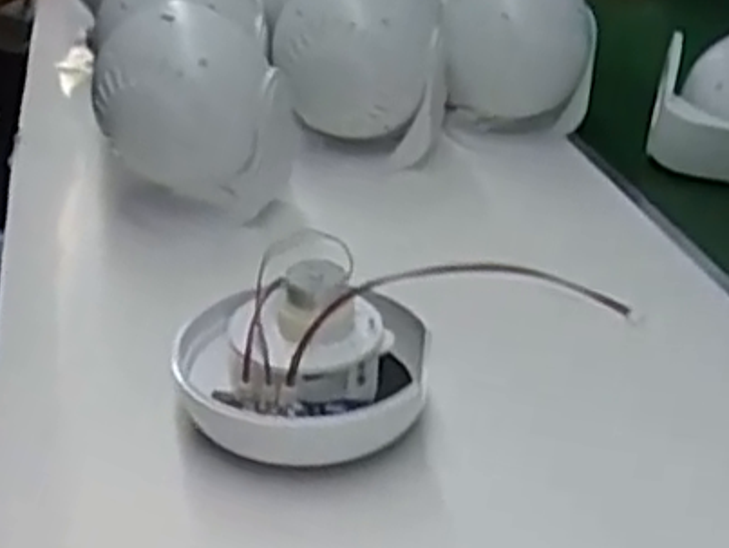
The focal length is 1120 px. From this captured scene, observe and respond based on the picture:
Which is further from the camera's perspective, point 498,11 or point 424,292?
point 498,11

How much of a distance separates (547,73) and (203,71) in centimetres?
26.8

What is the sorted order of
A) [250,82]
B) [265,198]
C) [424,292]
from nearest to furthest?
[424,292], [250,82], [265,198]

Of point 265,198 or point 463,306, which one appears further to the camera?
point 265,198

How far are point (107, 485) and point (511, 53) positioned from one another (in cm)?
41.5

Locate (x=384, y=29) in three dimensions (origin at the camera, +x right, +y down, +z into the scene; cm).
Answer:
(1.3, -15.3, 69.9)

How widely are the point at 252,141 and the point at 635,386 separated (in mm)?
258

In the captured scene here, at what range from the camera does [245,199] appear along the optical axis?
707 millimetres

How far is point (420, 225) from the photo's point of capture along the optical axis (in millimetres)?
698

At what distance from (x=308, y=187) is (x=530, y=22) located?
18.6 cm

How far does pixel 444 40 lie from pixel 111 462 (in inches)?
14.56

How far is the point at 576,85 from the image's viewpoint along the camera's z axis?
30.10 inches

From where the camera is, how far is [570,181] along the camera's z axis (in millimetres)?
704

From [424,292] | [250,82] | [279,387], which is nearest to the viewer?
[279,387]

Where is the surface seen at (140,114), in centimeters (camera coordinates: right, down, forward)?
(-12.1, -8.6, 60.7)

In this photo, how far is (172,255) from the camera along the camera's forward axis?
0.658 m

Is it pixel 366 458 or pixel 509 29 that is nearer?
pixel 366 458

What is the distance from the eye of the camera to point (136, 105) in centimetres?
60.8

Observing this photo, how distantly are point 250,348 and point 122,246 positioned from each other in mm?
238

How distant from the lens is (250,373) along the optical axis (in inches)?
17.70

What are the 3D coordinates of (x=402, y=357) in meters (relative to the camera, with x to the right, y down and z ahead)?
(0.017, 0.037, 0.494)

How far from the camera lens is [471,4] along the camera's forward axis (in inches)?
30.80

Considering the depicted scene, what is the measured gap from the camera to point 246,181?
27.45 inches
